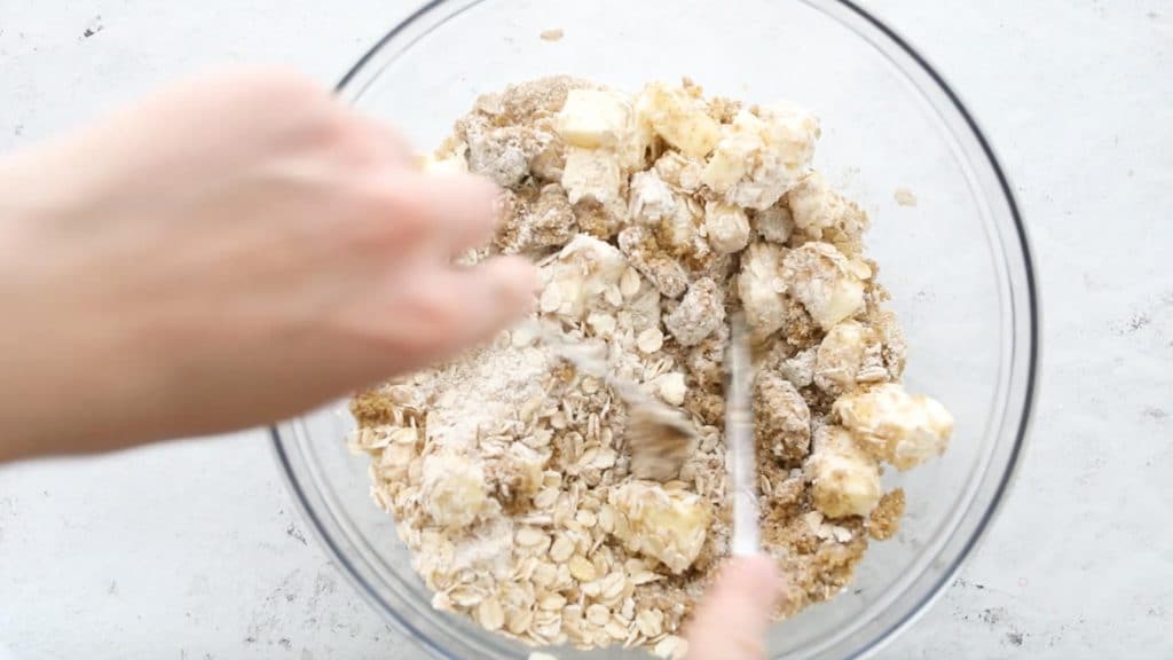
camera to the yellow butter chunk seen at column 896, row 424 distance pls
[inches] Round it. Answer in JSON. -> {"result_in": 15}
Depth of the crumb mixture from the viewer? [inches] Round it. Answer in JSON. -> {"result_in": 16}
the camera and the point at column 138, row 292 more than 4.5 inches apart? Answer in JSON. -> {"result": true}
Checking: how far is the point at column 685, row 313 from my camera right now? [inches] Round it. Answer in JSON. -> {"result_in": 15}
